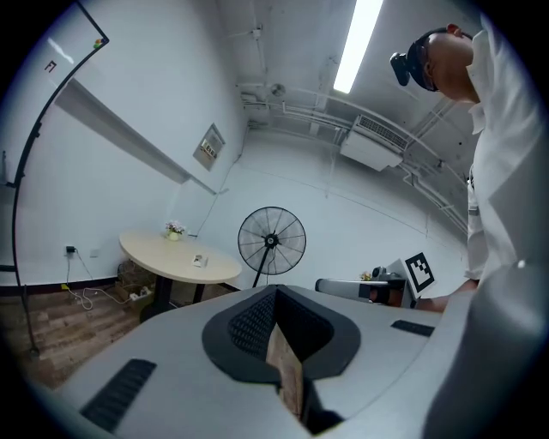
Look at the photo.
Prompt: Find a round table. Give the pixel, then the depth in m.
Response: (163, 262), 0.56 m

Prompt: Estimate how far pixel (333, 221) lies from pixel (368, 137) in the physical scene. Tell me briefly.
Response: That's roughly 1.50 m.

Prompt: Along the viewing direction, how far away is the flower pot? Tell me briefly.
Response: That's 1.00 m.

